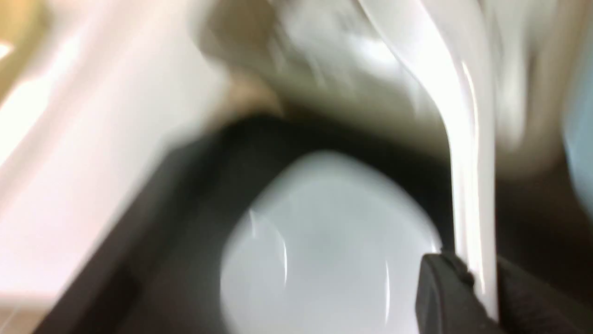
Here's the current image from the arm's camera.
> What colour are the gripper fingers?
The gripper fingers are black.
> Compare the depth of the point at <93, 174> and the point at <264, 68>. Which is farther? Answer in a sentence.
Between the point at <93, 174> and the point at <264, 68>, the greater distance from the camera belongs to the point at <93, 174>.
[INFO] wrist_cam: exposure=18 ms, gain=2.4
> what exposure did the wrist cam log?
The logged exposure is 18 ms.
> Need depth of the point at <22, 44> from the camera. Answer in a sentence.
Measured from the camera, the point at <22, 44> is 441 millimetres away.
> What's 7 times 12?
84
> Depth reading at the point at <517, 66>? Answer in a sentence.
The distance from the camera to the point at <517, 66> is 261 millimetres.
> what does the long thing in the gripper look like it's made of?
Probably glossy white plastic or ceramic.
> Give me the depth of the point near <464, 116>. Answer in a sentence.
Seen from the camera, the point near <464, 116> lies at a depth of 113 millimetres.
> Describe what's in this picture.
A blurry wrist-camera view of a dark gripper at the bottom right holding a long, shiny white utensil-like object, with a rounded pale shape on a dark surface behind it.
